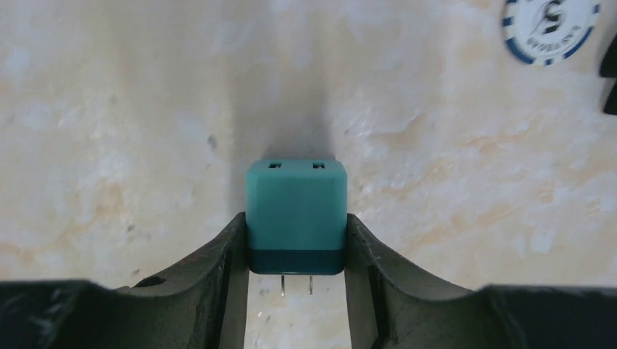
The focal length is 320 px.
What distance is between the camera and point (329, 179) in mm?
122

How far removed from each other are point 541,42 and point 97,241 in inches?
8.84

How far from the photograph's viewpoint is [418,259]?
167 mm

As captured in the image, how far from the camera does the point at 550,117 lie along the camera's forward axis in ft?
0.485

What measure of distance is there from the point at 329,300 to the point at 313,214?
0.237 feet

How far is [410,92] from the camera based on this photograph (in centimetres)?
14.0

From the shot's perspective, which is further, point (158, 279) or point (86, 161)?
point (86, 161)

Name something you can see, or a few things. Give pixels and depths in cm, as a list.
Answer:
- poker chip [556,30]: 13.4 cm
- teal plug [295,207]: 12.2 cm

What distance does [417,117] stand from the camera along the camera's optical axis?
14.4 cm

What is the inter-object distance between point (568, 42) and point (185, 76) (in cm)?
16.7

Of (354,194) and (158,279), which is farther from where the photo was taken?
(354,194)

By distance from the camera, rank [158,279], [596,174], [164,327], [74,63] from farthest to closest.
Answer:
[596,174] > [74,63] > [158,279] > [164,327]

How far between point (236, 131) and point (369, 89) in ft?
0.204

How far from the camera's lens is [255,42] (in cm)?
13.0

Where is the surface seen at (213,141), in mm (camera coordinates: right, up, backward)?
(-43, 16, -142)

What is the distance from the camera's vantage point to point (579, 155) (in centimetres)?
15.4

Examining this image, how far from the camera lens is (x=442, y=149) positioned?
0.149m

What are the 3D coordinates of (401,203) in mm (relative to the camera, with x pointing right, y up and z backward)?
(46, -14, -156)
